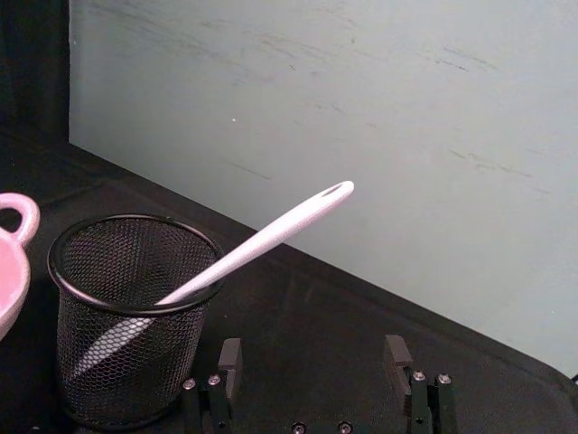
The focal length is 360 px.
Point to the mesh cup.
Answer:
(132, 316)

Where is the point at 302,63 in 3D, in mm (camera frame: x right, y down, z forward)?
(26, -283, 652)

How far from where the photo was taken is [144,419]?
0.724 ft

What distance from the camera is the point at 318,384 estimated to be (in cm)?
28.1

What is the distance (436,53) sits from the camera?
1.913ft

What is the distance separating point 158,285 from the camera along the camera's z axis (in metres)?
0.244

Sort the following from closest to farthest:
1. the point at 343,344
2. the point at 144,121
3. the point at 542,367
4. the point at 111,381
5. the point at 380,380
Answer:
the point at 111,381
the point at 380,380
the point at 343,344
the point at 542,367
the point at 144,121

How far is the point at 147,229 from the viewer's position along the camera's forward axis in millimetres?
227

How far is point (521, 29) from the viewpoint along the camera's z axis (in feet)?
1.764

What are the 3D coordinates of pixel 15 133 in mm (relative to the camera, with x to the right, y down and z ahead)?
(-365, -113, 472)

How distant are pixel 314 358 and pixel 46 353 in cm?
20.2

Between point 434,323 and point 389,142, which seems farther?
point 389,142

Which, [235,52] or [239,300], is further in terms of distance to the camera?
[235,52]

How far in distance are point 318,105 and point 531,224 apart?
44.2 cm

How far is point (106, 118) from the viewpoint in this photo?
0.828 meters

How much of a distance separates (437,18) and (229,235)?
482 mm

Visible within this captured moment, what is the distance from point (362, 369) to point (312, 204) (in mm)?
203

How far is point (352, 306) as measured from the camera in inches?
14.77
